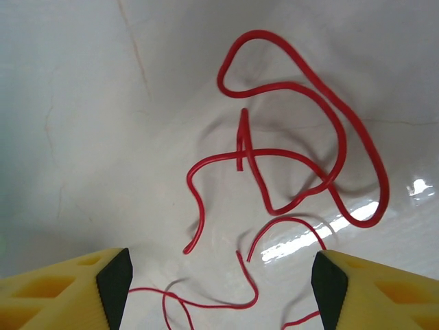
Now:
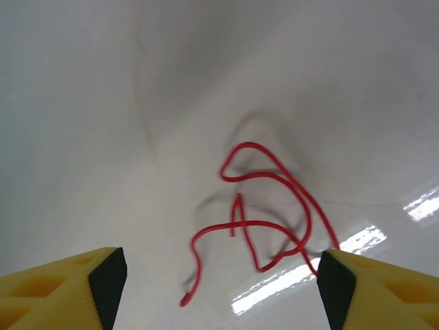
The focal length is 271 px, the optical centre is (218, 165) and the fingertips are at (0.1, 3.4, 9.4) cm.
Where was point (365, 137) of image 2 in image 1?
out of view
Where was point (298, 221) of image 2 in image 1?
[329, 149]
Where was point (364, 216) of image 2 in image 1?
[429, 139]
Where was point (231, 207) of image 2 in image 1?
[236, 134]
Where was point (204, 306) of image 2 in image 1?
[210, 254]
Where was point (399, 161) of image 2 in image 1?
out of view
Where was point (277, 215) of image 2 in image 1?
[299, 141]
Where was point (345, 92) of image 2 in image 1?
out of view
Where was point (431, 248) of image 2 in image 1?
out of view
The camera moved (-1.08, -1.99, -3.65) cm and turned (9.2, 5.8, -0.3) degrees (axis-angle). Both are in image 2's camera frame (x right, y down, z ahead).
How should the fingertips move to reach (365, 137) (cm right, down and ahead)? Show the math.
Match in image 1: out of view, so can't triangulate
Estimated depth ≈ 13.3 cm
Right of the camera = (x - centre x) * depth / focal length = (365 - 218) * 13.3 / 271 = 7.2 cm
Down from the camera = (y - centre y) * depth / focal length = (137 - 165) * 13.3 / 271 = -1.4 cm
From the fingertips = (right, down, depth) - fingertips = (7.2, -1.4, 13.3) - (0.1, 3.4, 9.4) = (7.1, -4.8, 3.9) cm
Between the fingers? no
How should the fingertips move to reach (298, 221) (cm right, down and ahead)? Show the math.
Match in image 1: (329, 149)
Lens distortion: small
Without the rotation = (329, 149) rotated by (-9.2, -5.8, 0.3) degrees = (298, 193)
Shift in y = 193 - 221 = -28 px
Pixels from centre = 193 - 165 = 28 px
Depth = (focal length * move down - pixels from centre * move ahead) / shift = (271 * (-1.99) - 28 * (-3.65)) / (-28) = (-539.29 - (-102.2)) / (-28) = -437.09 / (-28) = 15.6 cm
Right of the camera = (x - centre x) * depth / focal length = (298 - 218) * 15.6 / 271 = 4.6 cm
Down from the camera = (y - centre y) * depth / focal length = (221 - 165) * 15.6 / 271 = 3.2 cm
From the fingertips = (right, down, depth) - fingertips = (4.6, 3.2, 15.6) - (0.1, 3.4, 9.4) = (4.5, -0.2, 6.2) cm
Between the fingers? no
